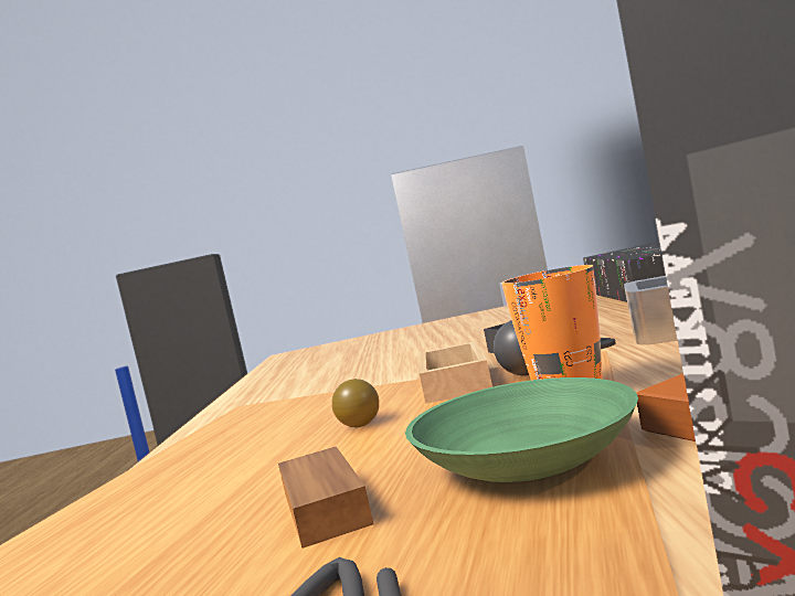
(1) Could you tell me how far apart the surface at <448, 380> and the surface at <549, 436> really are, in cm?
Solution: 13
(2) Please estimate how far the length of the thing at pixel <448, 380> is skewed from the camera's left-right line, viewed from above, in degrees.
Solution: 88
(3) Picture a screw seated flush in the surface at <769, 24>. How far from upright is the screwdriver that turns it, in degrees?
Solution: 90
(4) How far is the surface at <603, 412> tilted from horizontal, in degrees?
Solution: 44
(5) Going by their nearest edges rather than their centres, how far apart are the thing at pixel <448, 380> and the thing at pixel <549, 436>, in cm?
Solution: 8
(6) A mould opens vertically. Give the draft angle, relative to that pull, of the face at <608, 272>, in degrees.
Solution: 0
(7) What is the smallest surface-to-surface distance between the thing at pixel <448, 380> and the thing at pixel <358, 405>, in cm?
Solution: 3
